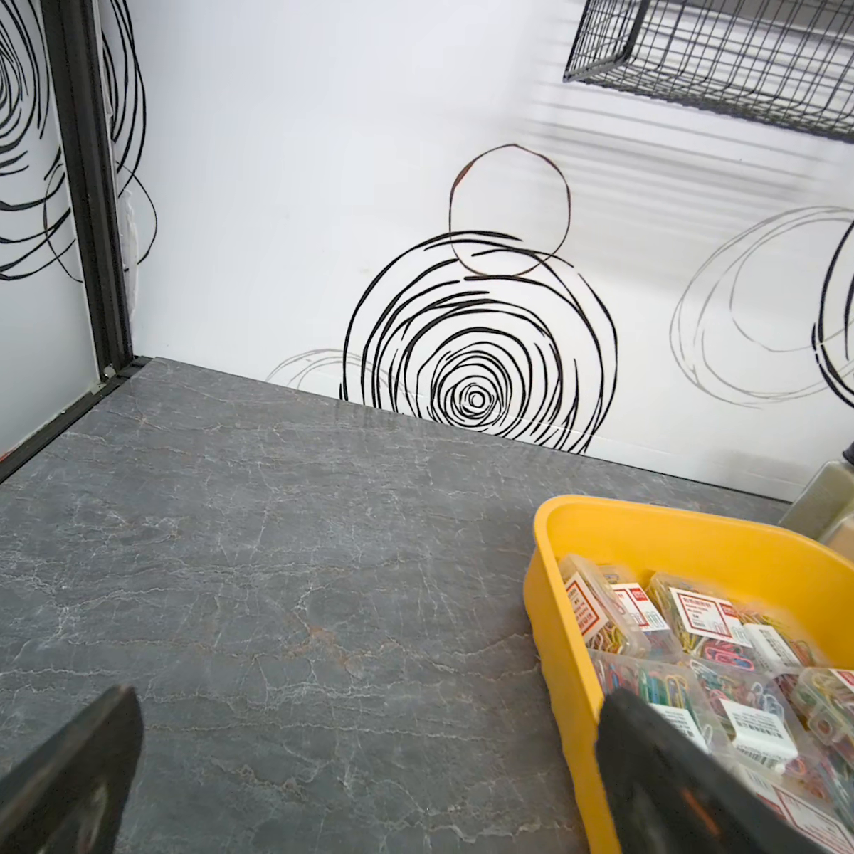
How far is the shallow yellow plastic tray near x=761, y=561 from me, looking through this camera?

about 36.4 centimeters

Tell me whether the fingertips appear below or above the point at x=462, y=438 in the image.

below

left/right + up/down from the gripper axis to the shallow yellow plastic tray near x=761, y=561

29.9 centimeters to the right, then 15.9 centimeters down

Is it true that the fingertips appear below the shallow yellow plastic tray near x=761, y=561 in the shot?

yes

